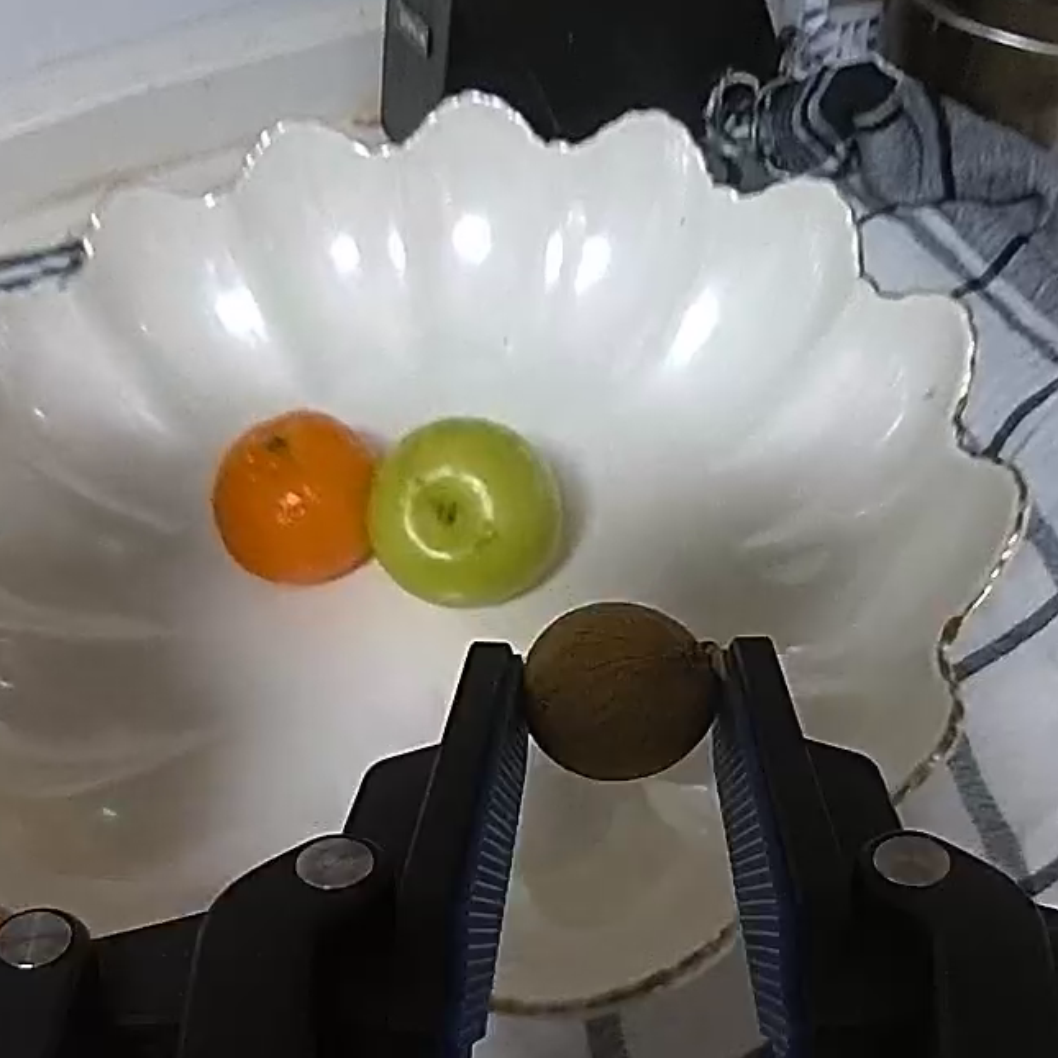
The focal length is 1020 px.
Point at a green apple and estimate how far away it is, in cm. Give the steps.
Position in the image: (469, 509)
Edges: (368, 511), (563, 511)
Apparent size = 563 - 368 = 195 px
Physical size ≈ 4.8 cm
Depth = focal length · physical size / apparent size = 1020 · 4.8 / 195 = 25.1 cm
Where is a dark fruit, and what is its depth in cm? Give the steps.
Position in the image: (615, 694)
Edges: (620, 602), (620, 779)
Apparent size = 779 - 602 = 177 px
Physical size ≈ 2.2 cm
Depth = focal length · physical size / apparent size = 1020 · 2.2 / 177 = 12.7 cm
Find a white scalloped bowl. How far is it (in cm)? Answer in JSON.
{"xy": [141, 715], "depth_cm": 23.3}
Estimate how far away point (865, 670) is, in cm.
21.7
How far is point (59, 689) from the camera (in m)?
0.223
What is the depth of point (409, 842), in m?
0.081
